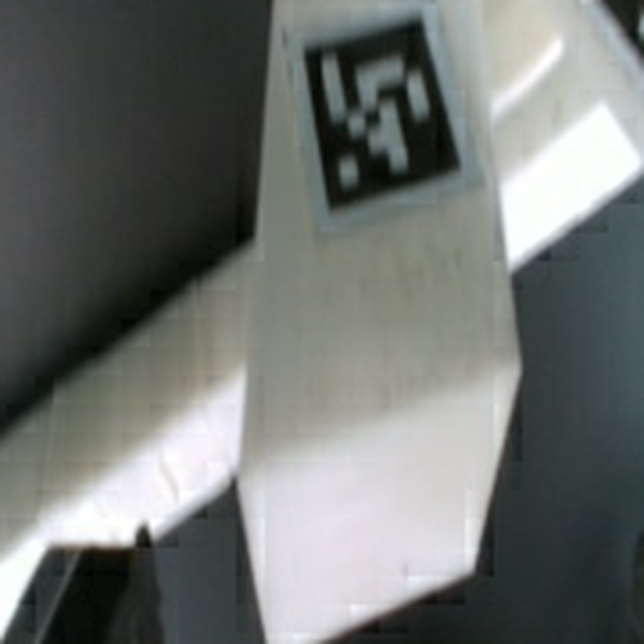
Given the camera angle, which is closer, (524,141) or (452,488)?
(452,488)

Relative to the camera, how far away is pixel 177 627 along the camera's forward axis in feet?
0.827

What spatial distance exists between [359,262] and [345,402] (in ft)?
0.040

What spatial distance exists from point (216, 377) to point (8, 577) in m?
0.071

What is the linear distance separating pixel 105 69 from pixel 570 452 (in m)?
0.222

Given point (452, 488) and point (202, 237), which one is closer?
point (452, 488)

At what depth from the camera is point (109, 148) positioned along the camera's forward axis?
0.541ft

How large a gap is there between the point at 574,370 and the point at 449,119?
0.615 feet

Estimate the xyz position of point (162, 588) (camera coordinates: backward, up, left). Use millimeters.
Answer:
(-241, -62, 65)

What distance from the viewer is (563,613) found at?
12.79 inches

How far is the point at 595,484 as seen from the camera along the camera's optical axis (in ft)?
0.925

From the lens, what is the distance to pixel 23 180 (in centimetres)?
16.4

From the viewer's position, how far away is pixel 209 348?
174 millimetres

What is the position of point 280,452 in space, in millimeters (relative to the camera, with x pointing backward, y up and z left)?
(-68, -9, 5)

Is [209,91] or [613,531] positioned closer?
[209,91]

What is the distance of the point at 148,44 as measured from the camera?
0.155 m

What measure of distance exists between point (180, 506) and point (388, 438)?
123 mm

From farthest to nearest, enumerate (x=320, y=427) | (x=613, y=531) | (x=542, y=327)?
(x=613, y=531)
(x=542, y=327)
(x=320, y=427)

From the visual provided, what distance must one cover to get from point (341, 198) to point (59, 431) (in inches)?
5.40

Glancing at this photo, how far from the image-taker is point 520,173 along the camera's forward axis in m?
0.157

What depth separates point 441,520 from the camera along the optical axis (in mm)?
84

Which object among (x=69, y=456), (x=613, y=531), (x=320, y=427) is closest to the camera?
(x=320, y=427)

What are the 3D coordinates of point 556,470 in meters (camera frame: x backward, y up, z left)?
(-0.270, -0.041, -0.114)
